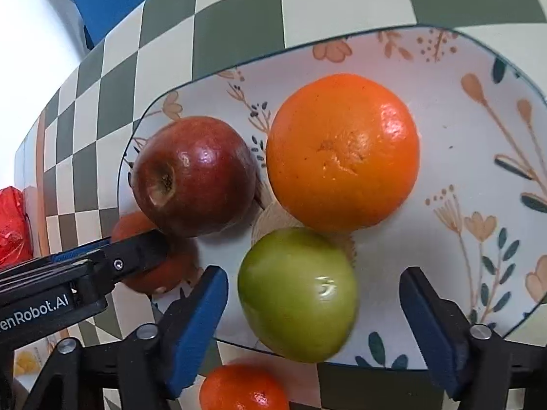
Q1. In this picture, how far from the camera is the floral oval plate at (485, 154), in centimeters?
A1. Roughly 12.0 cm.

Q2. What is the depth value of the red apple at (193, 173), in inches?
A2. Close to 4.8 in.

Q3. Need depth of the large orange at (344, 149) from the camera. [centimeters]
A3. Depth: 9.9 cm.

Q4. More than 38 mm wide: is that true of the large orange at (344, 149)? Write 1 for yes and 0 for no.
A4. 1

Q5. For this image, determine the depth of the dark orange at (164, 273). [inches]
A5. 6.1 in from the camera.

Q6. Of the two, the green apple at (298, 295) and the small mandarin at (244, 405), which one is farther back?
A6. Farther: the small mandarin

